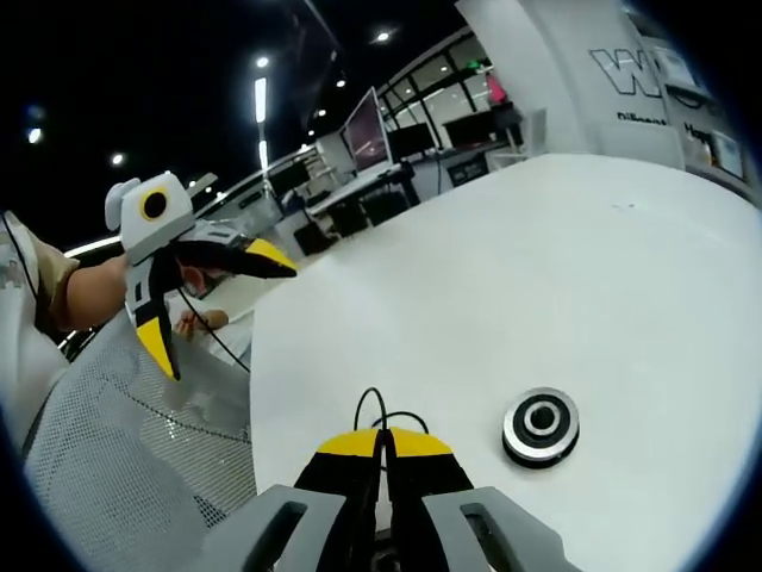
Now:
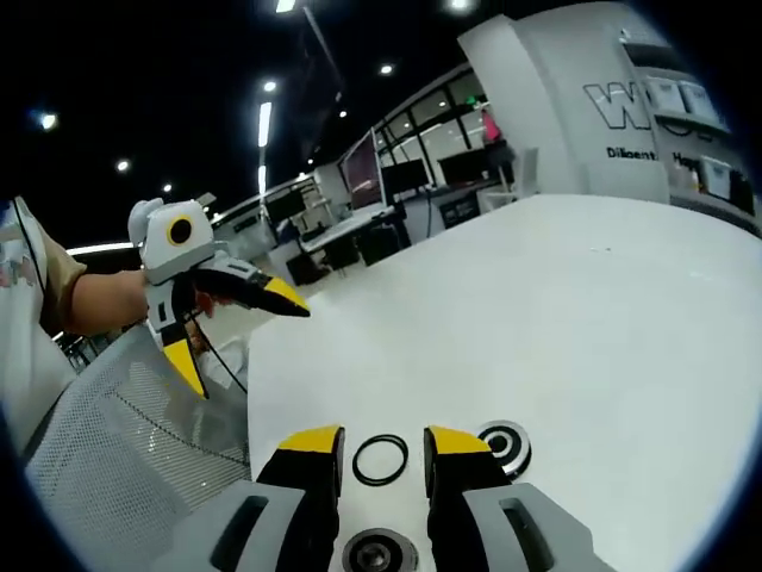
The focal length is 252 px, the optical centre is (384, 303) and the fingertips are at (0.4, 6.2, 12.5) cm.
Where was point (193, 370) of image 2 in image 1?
[163, 348]
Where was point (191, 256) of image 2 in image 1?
[168, 230]
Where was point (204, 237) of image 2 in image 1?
[181, 209]
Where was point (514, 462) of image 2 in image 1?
[562, 441]
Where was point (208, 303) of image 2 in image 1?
[197, 277]
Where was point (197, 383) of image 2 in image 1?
[165, 362]
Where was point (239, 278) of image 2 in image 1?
[220, 244]
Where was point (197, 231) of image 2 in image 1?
[172, 203]
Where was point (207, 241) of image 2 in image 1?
[186, 212]
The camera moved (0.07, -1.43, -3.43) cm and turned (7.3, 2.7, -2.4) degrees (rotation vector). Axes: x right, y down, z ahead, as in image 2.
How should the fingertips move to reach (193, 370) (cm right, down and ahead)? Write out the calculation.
Same point in image 1: (163, 348)
Lens distortion: too large to triangulate
Estimated depth ≈ 13.3 cm
Right of the camera ≈ -13.1 cm
Down from the camera ≈ 4.6 cm
Offset = (right, down, depth) - fingertips = (-13.1, 4.6, 13.3) - (0.4, 6.2, 12.5) = (-13.5, -1.6, 0.8) cm
Between the fingers? no
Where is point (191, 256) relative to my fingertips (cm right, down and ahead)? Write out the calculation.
Same point in image 1: (168, 230)
Lens distortion: too large to triangulate
Estimated depth ≈ 17.7 cm
Right of the camera ≈ -17.5 cm
Down from the camera ≈ -4.2 cm
Offset = (right, down, depth) - fingertips = (-17.5, -4.2, 17.7) - (0.4, 6.2, 12.5) = (-17.9, -10.4, 5.2) cm
Between the fingers? no
